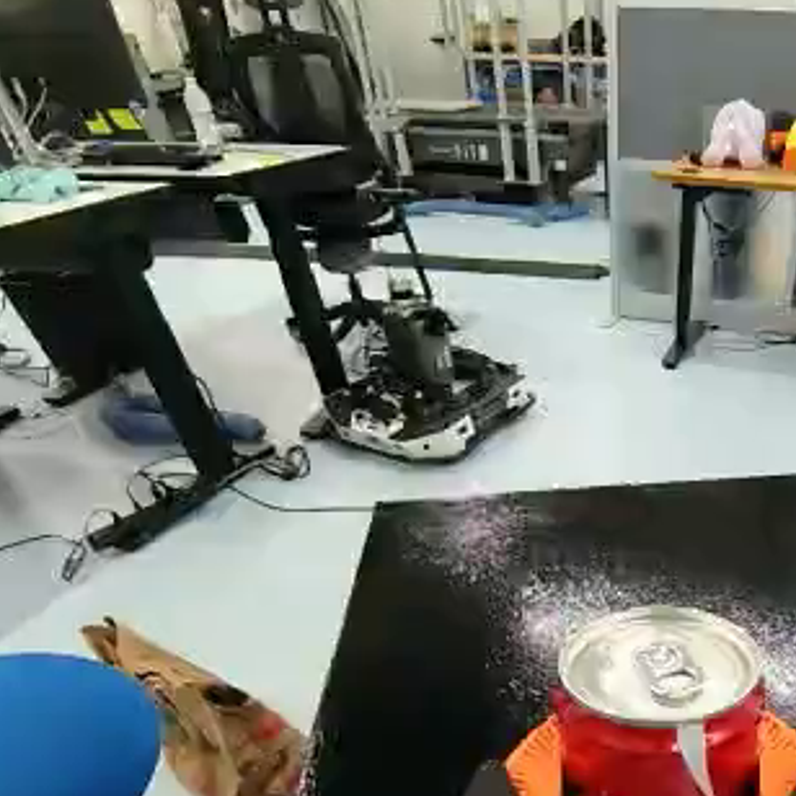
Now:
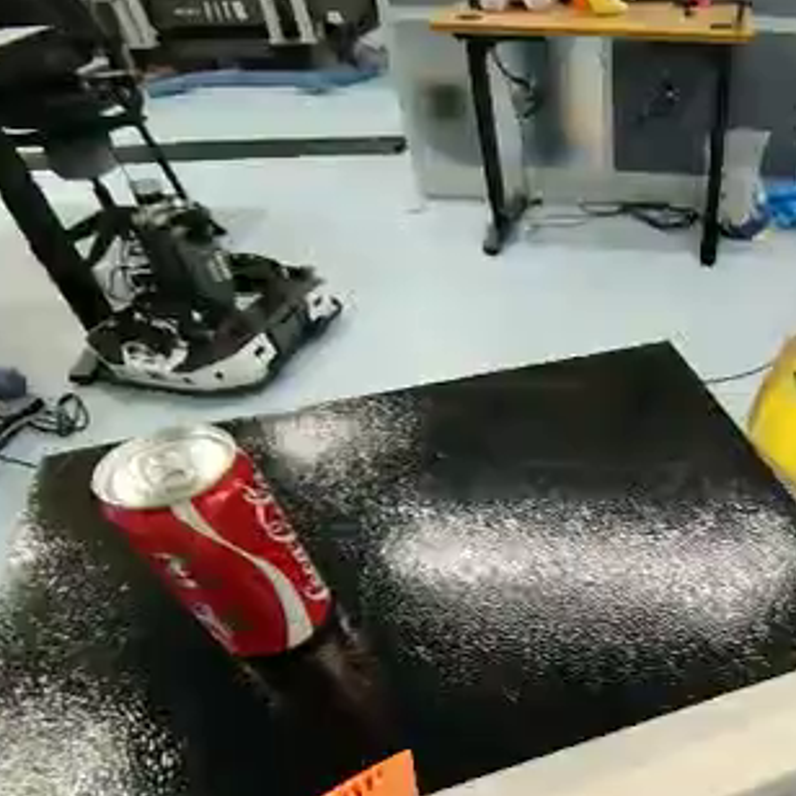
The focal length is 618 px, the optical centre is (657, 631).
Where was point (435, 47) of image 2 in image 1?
[651, 194]
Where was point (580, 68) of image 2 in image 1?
[775, 218]
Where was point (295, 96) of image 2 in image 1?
[517, 226]
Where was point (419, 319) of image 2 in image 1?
[600, 417]
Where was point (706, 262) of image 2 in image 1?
out of view
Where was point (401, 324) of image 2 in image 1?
[584, 419]
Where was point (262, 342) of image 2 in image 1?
[466, 422]
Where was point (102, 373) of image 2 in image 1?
[328, 432]
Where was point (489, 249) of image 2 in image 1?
[668, 364]
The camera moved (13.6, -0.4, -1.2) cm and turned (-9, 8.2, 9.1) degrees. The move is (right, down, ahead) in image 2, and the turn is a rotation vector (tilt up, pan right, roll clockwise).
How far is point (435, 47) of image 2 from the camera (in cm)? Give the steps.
Match in image 1: (651, 194)
Lens distortion: too large to triangulate
Depth ~ 233.5 cm
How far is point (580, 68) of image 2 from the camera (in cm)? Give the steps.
Match in image 1: (775, 218)
Lens distortion: too large to triangulate
Depth ~ 234.2 cm
